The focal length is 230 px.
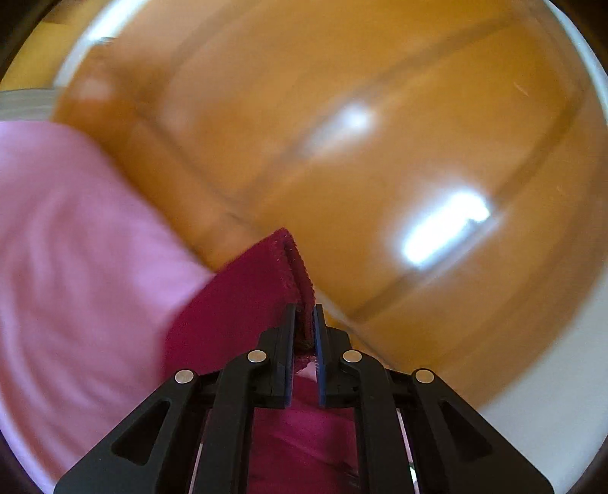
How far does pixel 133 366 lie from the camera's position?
0.201m

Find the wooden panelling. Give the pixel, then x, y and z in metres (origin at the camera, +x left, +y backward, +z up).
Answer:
(379, 151), at (-0.144, -0.395, 0.188)

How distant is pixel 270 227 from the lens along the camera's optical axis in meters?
0.486

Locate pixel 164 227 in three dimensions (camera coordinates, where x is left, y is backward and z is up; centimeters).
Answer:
(28.0, -41.0, 4.9)

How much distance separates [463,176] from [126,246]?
623 millimetres

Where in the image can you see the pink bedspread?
[76, 247]

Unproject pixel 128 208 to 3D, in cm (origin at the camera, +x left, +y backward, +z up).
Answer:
(32.8, -34.3, 8.2)

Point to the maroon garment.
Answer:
[250,300]

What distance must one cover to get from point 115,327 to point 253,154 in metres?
0.390

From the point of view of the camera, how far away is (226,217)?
19.07 inches

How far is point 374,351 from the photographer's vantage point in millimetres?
581

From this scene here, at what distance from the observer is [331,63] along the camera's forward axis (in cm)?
34.0

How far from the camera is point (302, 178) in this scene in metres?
0.445

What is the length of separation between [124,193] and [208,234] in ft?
0.712

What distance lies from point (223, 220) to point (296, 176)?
0.609ft

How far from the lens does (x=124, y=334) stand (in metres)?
0.218

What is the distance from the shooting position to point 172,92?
37.4 cm

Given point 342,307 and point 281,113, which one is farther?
point 342,307

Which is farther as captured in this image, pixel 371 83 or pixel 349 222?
pixel 349 222
